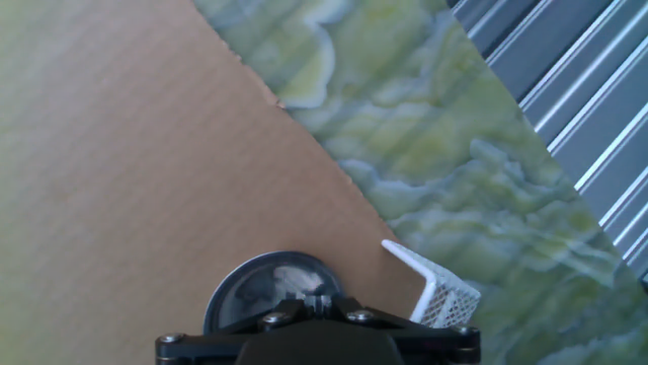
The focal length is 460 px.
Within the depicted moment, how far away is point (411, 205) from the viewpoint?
0.28 meters

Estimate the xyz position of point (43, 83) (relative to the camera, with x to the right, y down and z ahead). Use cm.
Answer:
(-12.4, -4.1, 20.1)

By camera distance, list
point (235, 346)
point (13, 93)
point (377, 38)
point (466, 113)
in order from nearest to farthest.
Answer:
point (235, 346) < point (13, 93) < point (377, 38) < point (466, 113)

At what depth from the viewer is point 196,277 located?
0.24 m

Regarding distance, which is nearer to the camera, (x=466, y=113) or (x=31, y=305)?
(x=31, y=305)

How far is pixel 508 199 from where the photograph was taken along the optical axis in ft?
0.97

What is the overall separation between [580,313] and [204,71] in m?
0.31

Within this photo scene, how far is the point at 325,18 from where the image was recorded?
0.787 ft

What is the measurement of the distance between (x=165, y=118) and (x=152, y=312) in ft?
0.33

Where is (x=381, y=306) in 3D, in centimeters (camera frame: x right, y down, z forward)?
(3.3, 7.7, 27.7)

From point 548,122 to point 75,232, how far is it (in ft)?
0.92

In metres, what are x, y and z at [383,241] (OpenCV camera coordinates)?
(0.033, 0.037, 0.269)

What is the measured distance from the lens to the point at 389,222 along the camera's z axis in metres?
0.27

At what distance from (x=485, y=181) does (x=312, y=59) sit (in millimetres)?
134

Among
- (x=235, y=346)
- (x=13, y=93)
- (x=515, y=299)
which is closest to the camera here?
(x=235, y=346)

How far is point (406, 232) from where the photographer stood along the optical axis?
279 millimetres

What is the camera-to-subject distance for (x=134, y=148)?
0.22 metres

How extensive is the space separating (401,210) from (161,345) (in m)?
0.19

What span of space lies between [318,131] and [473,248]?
130 mm

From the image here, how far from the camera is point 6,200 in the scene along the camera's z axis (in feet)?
0.67

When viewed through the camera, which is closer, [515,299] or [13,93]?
[13,93]

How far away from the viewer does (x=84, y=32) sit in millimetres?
202

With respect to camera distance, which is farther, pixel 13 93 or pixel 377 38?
pixel 377 38
